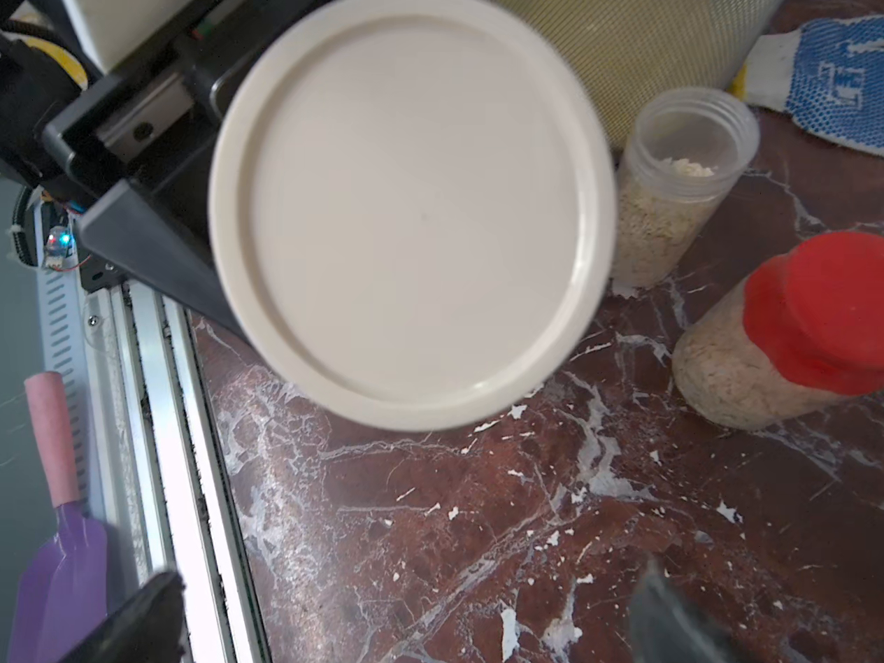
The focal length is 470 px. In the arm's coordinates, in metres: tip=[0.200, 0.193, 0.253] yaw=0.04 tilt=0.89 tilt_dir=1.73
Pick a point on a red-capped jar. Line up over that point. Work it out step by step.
Red-capped jar: at (835, 315)
Spot straight below the gripper: (456, 560)
Error right in the picture: about 0.180 m
Error up in the picture: about 0.099 m
Picture right, in the arm's axes = (cos(yaw), sin(yaw)) = (cos(0.04), sin(0.04)) = (0.999, 0.040)
Picture up, in the arm's axes = (-sin(yaw), cos(yaw)) = (-0.040, 0.999)
Move = error right * picture right + error up * picture up = 0.180 * (0.999, 0.040) + 0.099 * (-0.040, 0.999) = (0.176, 0.106) m
Goal = tip + move = (0.200, 0.193) + (0.176, 0.106) = (0.376, 0.299) m
Distance to move = sqrt(0.176^2 + 0.106^2) = 0.205 m
Lined up already (within 0.02 m)? 0.205 >= 0.02, so no
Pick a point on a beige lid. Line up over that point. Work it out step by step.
Beige lid: at (411, 184)
Spot straight below the gripper: (456, 560)
Error right in the picture: about 0.006 m, after correcting for the viewing angle (in raw pixels, the point is left of the landing spot)
Error up in the picture: about 0.070 m
Picture right, in the arm's axes = (cos(yaw), sin(yaw)) = (cos(0.04), sin(0.04)) = (0.999, 0.040)
Picture up, in the arm's axes = (-sin(yaw), cos(yaw)) = (-0.040, 0.999)
Move = error right * picture right + error up * picture up = 0.006 * (0.999, 0.040) + 0.070 * (-0.040, 0.999) = (0.003, 0.070) m
Goal = tip + move = (0.200, 0.193) + (0.003, 0.070) = (0.203, 0.263) m
Distance to move = sqrt(0.003^2 + 0.070^2) = 0.070 m
Lined up already (within 0.02 m)? 0.070 >= 0.02, so no
